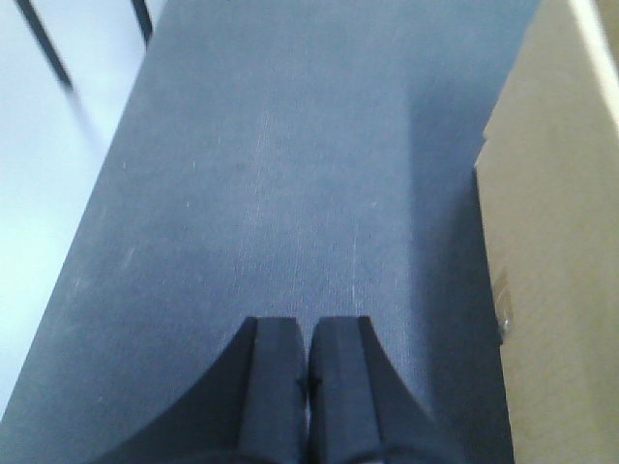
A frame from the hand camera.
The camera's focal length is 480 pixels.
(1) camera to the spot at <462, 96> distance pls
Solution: About 49.8 cm from the camera.
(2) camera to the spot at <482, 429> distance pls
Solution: About 32.4 cm from the camera.
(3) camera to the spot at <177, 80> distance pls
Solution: About 52.0 cm from the camera.
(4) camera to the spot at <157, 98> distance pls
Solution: About 50.7 cm from the camera.
